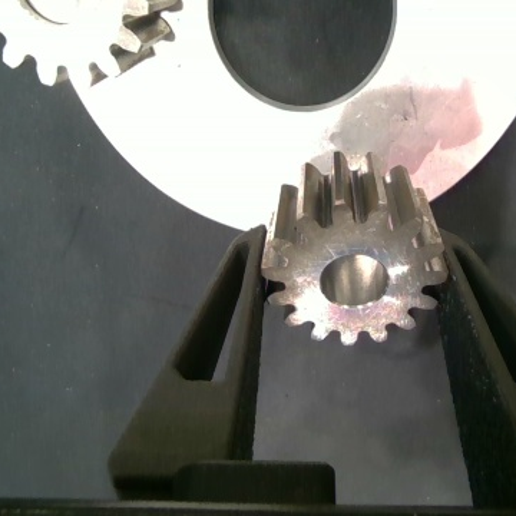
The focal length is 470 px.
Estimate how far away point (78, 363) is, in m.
0.206
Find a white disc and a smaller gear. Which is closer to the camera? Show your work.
White disc: pixel (179, 144), depth ≈ 14.8 cm
Smaller gear: pixel (350, 284), depth ≈ 11.2 cm
Compare the depths: 11.2 < 14.8
Closer: smaller gear
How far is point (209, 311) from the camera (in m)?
0.092
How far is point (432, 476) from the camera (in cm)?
25.1
